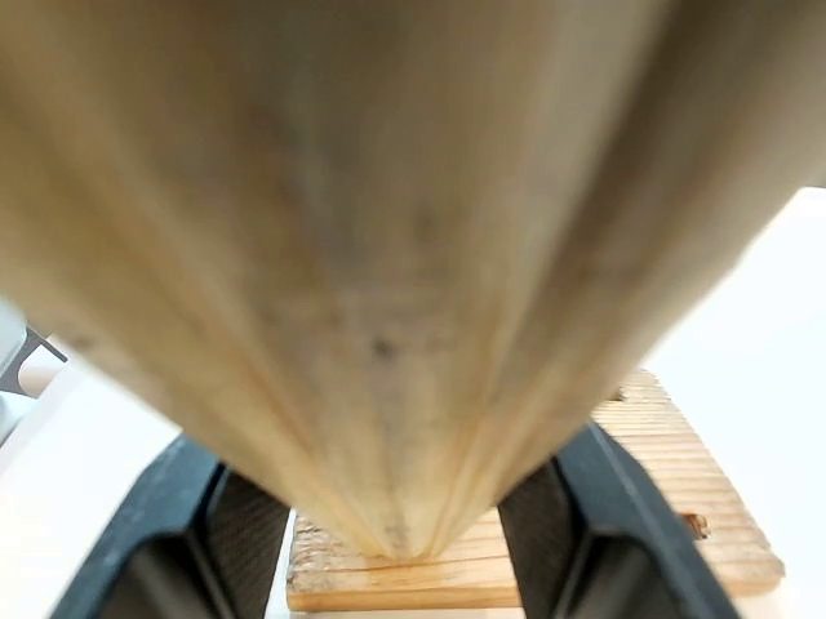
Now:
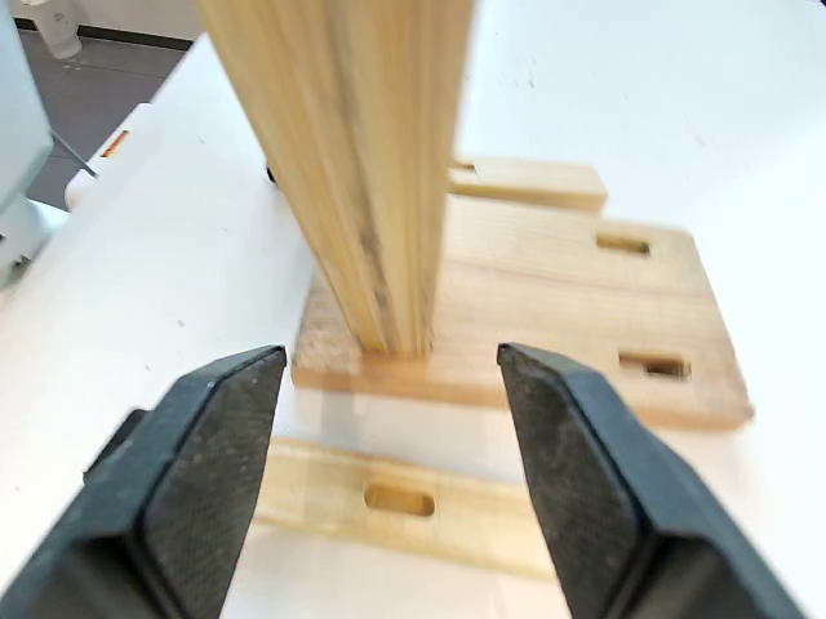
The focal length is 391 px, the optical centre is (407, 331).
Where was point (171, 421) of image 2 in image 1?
on the gripper
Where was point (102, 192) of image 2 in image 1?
[72, 376]
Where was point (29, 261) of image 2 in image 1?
out of view
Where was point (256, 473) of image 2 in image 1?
on the gripper
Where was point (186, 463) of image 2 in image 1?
on the gripper
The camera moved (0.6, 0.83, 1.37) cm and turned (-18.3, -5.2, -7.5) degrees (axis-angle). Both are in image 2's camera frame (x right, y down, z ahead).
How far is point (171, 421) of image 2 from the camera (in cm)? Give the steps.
Same point in image 1: it moves with the camera, so can't triangulate
Depth ≈ 6.3 cm
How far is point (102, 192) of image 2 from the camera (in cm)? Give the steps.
Same point in image 1: (72, 376)
Lens distortion: small
Without the rotation = (72, 376) rotated by (18.3, 5.2, 7.5) degrees = (125, 211)
Shift in x = 125 - 102 = 23 px
Pixels from centre = 125 - 407 = -282 px
Depth = (focal length · move right - pixels from centre · move ahead) / shift = (391 · 0.6 - (-282) · 1.37) / 23 = (234.6 - (-386.34)) / 23 = 620.94 / 23 = 27.0 cm
